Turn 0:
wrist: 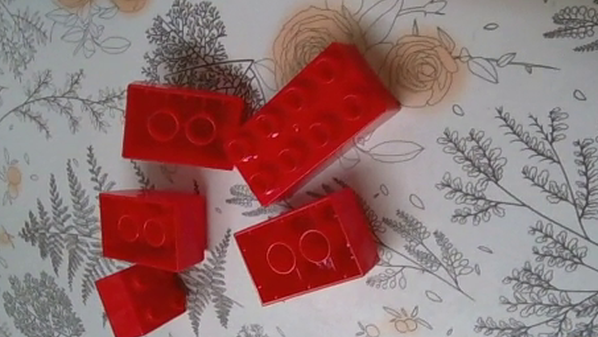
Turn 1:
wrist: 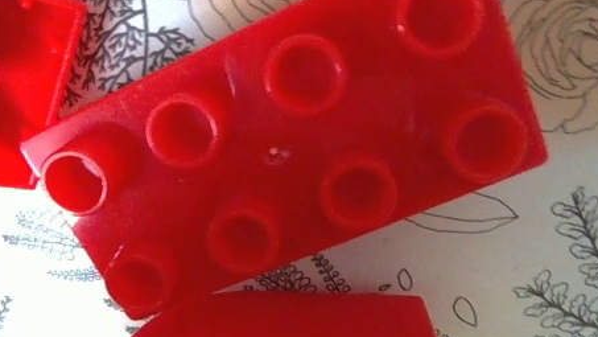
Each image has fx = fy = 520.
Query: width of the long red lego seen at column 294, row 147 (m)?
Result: Best guess: 0.031 metres.
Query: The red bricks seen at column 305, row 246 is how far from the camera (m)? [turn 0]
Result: The camera is 0.197 metres from the red bricks seen at column 305, row 246.
